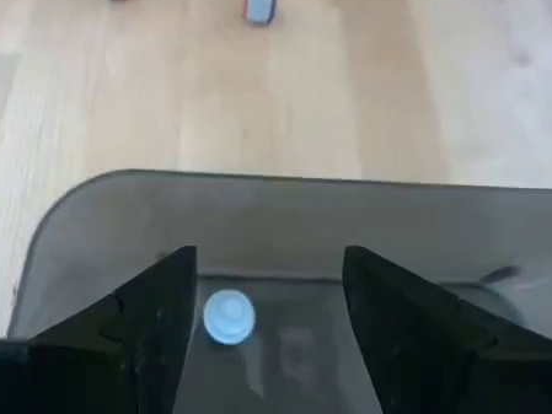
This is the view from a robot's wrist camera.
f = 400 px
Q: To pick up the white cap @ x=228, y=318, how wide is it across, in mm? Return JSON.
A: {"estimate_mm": 17}
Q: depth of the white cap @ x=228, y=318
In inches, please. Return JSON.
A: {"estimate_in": 5.2}
